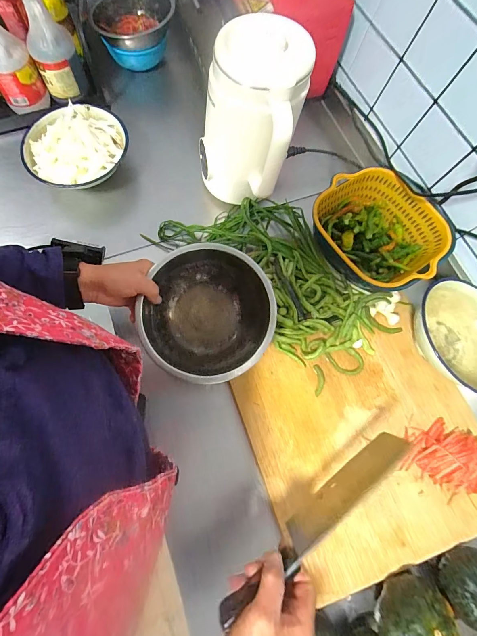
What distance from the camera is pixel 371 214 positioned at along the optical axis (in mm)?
582

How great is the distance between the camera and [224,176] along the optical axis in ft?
1.83

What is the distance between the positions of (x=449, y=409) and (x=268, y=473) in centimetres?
30.5

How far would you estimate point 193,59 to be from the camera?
68.6 centimetres

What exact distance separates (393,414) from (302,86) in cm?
50.2

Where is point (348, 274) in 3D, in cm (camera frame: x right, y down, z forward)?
(18.2, -8.2, 56.8)

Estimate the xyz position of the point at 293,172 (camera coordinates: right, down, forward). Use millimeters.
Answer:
(109, -308, 647)

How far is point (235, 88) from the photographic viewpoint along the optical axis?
386 millimetres

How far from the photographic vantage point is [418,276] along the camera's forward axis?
52.6 centimetres

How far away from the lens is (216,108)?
1.426 feet

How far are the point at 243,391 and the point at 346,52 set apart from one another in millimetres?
697

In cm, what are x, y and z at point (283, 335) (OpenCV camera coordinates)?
(6.8, 2.1, 54.4)

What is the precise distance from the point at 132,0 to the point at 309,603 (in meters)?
1.07

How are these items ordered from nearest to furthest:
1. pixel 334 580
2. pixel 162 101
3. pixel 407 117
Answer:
pixel 334 580
pixel 407 117
pixel 162 101

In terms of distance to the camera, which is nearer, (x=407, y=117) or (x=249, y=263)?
(x=249, y=263)

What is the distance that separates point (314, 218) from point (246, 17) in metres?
0.31

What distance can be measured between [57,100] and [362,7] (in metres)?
0.63

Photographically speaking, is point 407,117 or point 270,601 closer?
point 270,601

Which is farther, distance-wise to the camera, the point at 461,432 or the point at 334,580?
the point at 461,432

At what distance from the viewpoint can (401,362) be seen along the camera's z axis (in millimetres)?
576

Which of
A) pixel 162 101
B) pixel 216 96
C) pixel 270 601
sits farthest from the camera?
pixel 162 101

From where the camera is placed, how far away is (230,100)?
1.348 ft

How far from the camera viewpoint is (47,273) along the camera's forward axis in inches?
14.26
